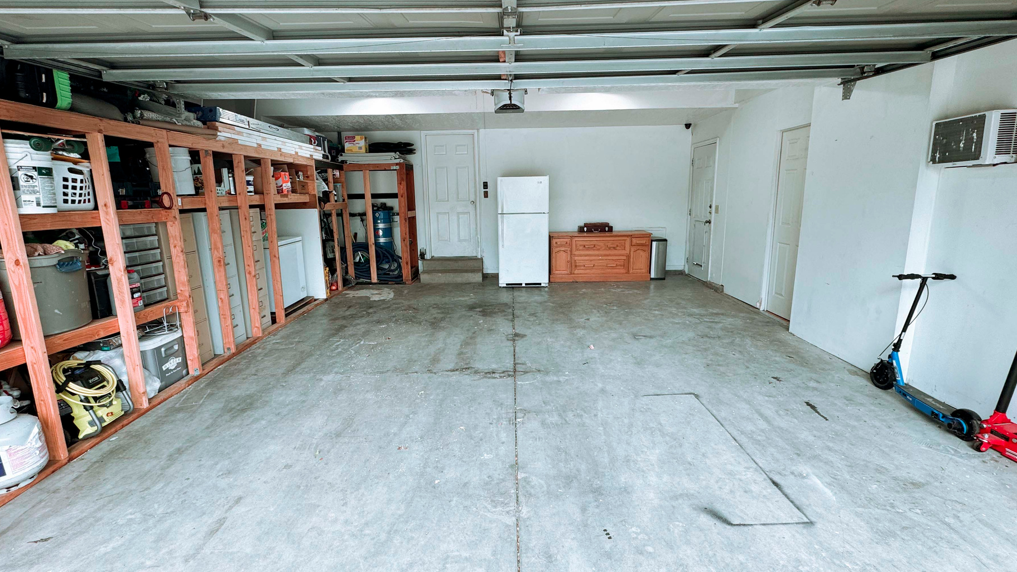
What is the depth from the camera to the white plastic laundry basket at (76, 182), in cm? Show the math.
Edges: (69, 162), (69, 210)
True span parallel to the image plane ≈ 29.2 cm
Span in pixels = 210 − 162 = 48 px
Focal length ≈ 440 px
Depth = focal length × true span ÷ span in pixels = 440 × 29.2 ÷ 48 = 267.7 cm
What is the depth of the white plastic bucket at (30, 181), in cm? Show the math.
Edges: (25, 140), (38, 213)
True span parallel to the image plane ≈ 39.8 cm
Span in pixels = √((38 − 25)² + (213 − 140)²) = 74 px
Depth = focal length × true span ÷ span in pixels = 440 × 39.8 ÷ 74 = 236.6 cm
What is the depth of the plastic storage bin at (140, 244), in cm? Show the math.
Edges: (122, 246), (159, 241)
True span parallel to the image plane ≈ 26.9 cm
Span in pixels = √((159 − 122)² + (246 − 241)²) = 37 px
Depth = focal length × true span ÷ span in pixels = 440 × 26.9 ÷ 37 = 319.9 cm
